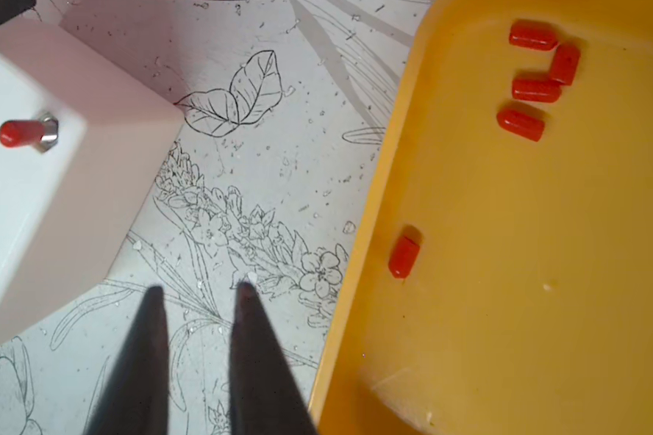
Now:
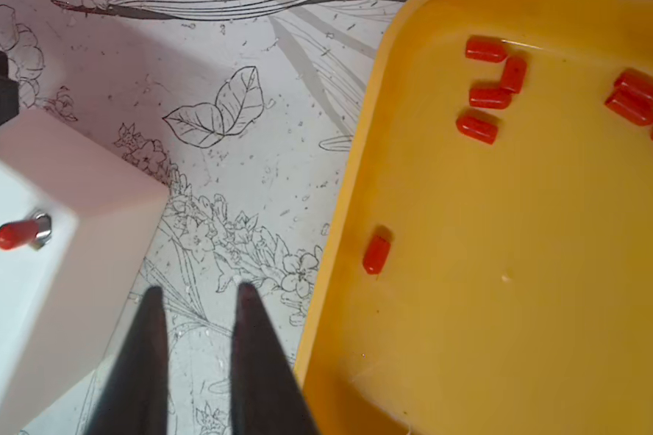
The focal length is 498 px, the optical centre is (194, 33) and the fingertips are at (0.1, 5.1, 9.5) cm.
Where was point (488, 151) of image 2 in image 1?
[533, 148]
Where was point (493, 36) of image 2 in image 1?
[542, 20]
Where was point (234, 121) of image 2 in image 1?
[249, 109]
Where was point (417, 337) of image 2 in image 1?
[447, 345]
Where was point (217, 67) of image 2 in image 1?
[232, 51]
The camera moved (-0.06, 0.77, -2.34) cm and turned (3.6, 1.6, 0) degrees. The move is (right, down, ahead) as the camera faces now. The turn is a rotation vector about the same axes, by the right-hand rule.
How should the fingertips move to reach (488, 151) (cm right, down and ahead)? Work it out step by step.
Match in image 1: (533, 148)
Lens distortion: small
Corrected for the turn = (533, 148) rotated by (-3.6, -1.6, 0) degrees = (518, 179)
Disparity in x = 518 - 488 = 30 px
Pixels from centre = 518 - 194 = 324 px
Depth = (focal length * move right - pixels from centre * move ahead) / disparity = (498 * (-0.06) - 324 * (-2.34)) / 30 = (-29.88 - (-758.16)) / 30 = 728.28 / 30 = 24.3 cm
Right of the camera ~ 14.4 cm
Down from the camera ~ 5.4 cm
From the fingertips = (right, down, depth) - fingertips = (14.4, 5.4, 24.3) - (0.1, 5.1, 9.5) = (14.3, 0.3, 14.8) cm
Would closing now pinch that exact spot? no
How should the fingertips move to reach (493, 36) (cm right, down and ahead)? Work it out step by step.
Match in image 1: (542, 20)
Lens distortion: small
Corrected for the turn = (542, 20) rotated by (-3.6, -1.6, 0) degrees = (522, 51)
Disparity in x = 522 - 493 = 29 px
Pixels from centre = 522 - 194 = 328 px
Depth = (focal length * move right - pixels from centre * move ahead) / disparity = (498 * (-0.06) - 328 * (-2.34)) / 29 = (-29.88 - (-767.52)) / 29 = 737.64 / 29 = 25.4 cm
Right of the camera = (x - centre x) * depth / focal length = (493 - 194) * 25.4 / 498 = 15.3 cm
Down from the camera = (y - centre y) * depth / focal length = (36 - 33) * 25.4 / 498 = 0.2 cm
From the fingertips = (right, down, depth) - fingertips = (15.3, 0.2, 25.4) - (0.1, 5.1, 9.5) = (15.2, -4.9, 15.9) cm
Would closing now pinch that exact spot? no
